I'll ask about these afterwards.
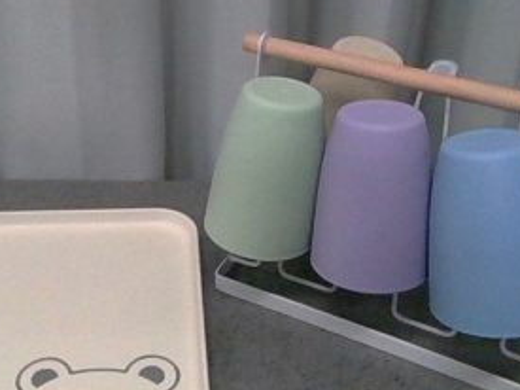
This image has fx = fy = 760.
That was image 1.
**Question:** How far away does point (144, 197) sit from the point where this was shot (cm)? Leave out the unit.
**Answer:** 67.1

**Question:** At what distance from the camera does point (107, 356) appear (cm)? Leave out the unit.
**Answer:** 50.4

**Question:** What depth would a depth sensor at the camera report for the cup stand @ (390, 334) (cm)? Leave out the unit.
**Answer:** 52.2

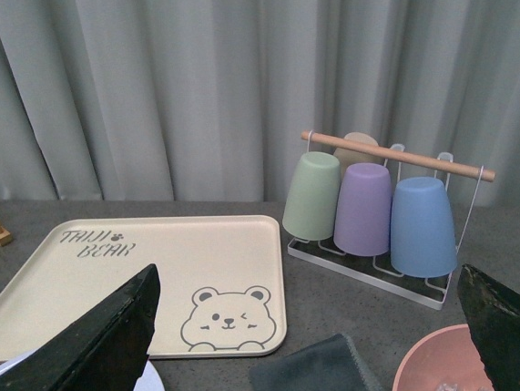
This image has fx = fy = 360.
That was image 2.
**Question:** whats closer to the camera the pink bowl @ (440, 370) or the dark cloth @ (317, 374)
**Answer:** pink bowl

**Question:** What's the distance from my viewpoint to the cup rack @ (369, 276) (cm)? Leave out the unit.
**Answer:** 49.8

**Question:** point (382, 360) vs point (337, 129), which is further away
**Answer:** point (337, 129)

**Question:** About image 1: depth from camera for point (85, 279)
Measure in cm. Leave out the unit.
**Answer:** 57.1

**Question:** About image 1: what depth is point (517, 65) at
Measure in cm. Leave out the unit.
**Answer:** 66.6

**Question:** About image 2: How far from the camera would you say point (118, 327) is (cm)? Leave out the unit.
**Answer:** 7.9

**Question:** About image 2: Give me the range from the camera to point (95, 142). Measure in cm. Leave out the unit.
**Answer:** 67.2

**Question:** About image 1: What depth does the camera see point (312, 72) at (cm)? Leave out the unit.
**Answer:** 52.7

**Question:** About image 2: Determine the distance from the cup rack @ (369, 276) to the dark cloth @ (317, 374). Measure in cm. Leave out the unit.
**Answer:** 17.2

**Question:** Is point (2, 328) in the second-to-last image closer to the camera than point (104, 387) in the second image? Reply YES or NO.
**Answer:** NO

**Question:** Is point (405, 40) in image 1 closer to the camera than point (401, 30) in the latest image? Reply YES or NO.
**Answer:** NO

